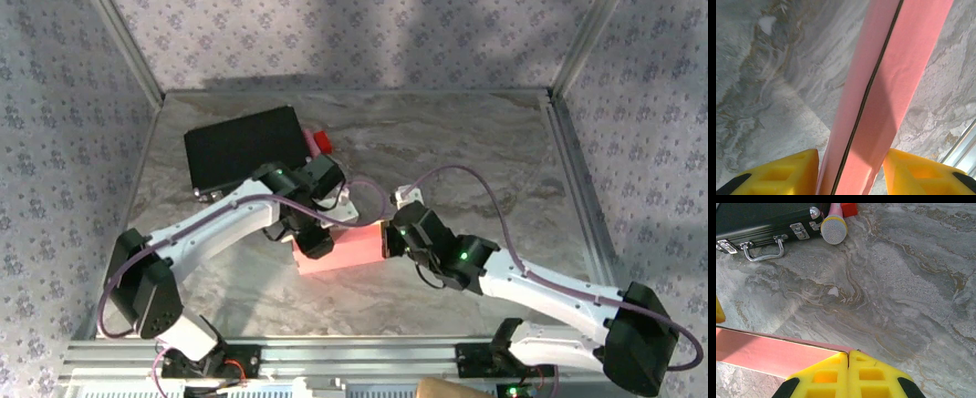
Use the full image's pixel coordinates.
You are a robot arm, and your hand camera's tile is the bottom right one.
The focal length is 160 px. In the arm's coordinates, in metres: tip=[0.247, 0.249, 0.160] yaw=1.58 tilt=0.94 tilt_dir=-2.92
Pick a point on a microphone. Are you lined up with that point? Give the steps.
Microphone: at (833, 227)
Where the gripper would land if lowered straight down: (877, 372)
Gap right in the picture: about -0.048 m
Gap up in the picture: about 0.242 m
Picture right, in the arm's axes = (cos(yaw), sin(yaw)) = (cos(1.58), sin(1.58)) = (-0.009, 1.000)
Picture up, in the arm's axes = (-sin(yaw), cos(yaw)) = (-1.000, -0.009)
Move = gap right * picture right + gap up * picture up = -0.048 * (-0.009, 1.000) + 0.242 * (-1.000, -0.009) = (-0.242, -0.050) m
New position = tip + move = (0.247, 0.249) + (-0.242, -0.050) = (0.005, 0.199) m
Length of the move = sqrt((-0.242)^2 + (-0.050)^2) = 0.247 m
Lined up (within 0.02 m)? 0.247 >= 0.02, so no
